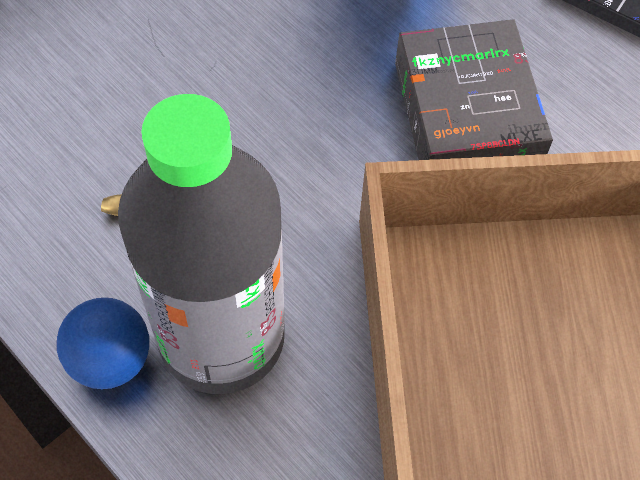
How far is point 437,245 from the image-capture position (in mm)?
527

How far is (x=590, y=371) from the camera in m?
0.50

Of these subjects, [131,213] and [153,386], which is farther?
[153,386]

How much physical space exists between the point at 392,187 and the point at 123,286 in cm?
14.5

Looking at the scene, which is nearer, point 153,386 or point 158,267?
point 158,267

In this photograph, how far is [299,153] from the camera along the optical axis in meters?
0.56

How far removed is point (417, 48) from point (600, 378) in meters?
0.20

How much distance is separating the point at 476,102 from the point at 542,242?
0.267ft

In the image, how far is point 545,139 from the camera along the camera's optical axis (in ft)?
1.73

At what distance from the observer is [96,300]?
47.2 cm

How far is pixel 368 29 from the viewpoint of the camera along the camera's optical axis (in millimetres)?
597

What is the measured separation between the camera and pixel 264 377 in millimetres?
494

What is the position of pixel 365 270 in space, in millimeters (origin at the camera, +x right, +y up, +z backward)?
(23, -15, -513)

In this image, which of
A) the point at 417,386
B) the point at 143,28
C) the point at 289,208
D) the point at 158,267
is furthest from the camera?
the point at 143,28

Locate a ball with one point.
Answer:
[103, 343]

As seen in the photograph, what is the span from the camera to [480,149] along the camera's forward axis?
0.53 m

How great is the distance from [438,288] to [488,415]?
0.228 feet

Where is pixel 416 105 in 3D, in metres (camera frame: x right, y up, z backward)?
(0.051, 0.071, -0.540)
